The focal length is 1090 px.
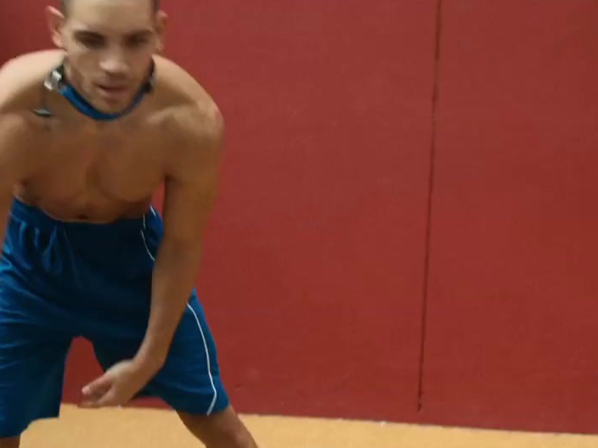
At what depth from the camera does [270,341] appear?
267cm

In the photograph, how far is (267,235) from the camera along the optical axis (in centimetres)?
260

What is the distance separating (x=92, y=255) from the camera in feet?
5.99

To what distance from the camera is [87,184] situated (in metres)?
1.71

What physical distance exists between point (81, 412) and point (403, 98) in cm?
113

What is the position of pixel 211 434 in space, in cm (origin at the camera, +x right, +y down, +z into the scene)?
(-16, 38, 195)

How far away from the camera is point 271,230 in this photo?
2.59 m

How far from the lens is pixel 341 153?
2.52 meters

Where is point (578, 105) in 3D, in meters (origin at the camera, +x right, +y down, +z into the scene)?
(0.63, -0.27, 2.43)

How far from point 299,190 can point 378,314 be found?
1.17 ft

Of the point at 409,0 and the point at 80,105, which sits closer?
the point at 80,105

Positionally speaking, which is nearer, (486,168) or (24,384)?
(24,384)

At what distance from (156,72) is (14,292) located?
0.47 metres

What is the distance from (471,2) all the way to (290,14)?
41 cm

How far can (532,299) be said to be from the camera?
256cm

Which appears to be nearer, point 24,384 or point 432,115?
point 24,384

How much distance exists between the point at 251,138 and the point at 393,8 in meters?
0.44

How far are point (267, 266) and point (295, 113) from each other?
38 centimetres

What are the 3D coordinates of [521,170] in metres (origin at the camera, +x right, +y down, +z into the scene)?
(0.51, -0.12, 2.48)

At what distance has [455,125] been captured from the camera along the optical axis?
2.47 metres

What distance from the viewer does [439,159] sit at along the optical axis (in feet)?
8.19
